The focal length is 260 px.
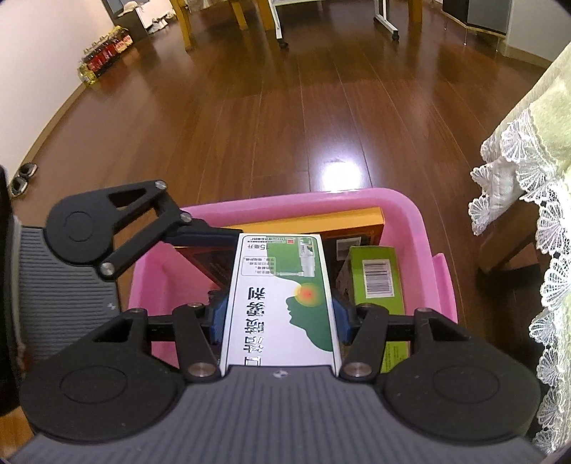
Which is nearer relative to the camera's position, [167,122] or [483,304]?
[483,304]

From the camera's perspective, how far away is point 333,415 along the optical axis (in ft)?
0.140

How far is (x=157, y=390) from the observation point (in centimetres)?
4.6

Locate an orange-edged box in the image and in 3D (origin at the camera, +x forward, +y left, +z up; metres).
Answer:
(321, 219), at (0.198, -0.030, 0.007)

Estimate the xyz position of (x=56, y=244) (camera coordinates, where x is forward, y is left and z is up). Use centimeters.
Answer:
(9.0, 10.4, -0.8)

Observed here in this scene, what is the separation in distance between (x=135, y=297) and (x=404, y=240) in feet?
0.719

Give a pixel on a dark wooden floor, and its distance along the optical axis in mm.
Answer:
(250, 125), 776 mm

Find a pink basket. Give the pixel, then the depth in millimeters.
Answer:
[410, 210], 179 millimeters

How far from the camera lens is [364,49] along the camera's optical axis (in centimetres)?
93.8

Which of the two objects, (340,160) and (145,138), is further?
(145,138)

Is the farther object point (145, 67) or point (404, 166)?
point (145, 67)

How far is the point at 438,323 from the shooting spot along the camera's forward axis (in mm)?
73

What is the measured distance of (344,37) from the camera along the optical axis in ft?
3.405

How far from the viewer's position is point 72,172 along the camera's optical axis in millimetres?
951

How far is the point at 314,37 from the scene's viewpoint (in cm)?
107.6

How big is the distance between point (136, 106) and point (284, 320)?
1.376 m

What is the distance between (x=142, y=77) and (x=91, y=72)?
1057mm

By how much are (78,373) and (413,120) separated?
0.838 metres

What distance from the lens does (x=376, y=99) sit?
738 millimetres

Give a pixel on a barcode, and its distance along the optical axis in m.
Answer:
(378, 274), 0.192 m

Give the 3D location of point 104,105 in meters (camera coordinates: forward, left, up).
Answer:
(1.255, 1.111, 0.768)
